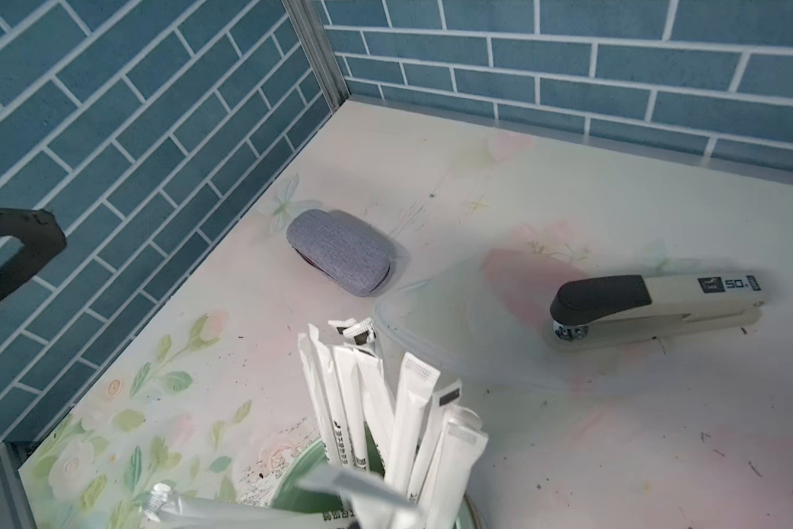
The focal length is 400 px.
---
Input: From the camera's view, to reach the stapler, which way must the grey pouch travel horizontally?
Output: right
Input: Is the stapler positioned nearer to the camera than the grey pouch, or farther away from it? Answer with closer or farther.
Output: closer
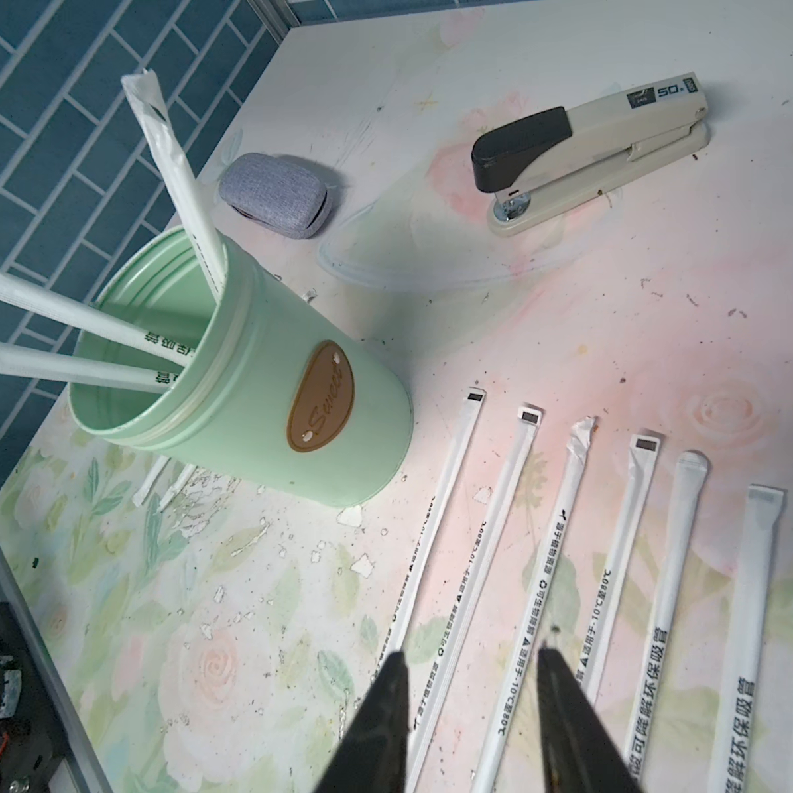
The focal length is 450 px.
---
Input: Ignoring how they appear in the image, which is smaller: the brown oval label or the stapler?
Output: brown oval label
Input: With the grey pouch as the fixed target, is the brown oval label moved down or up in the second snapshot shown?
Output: up
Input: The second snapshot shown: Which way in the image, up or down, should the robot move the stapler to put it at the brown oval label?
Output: down
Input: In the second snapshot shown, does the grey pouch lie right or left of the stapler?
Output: left
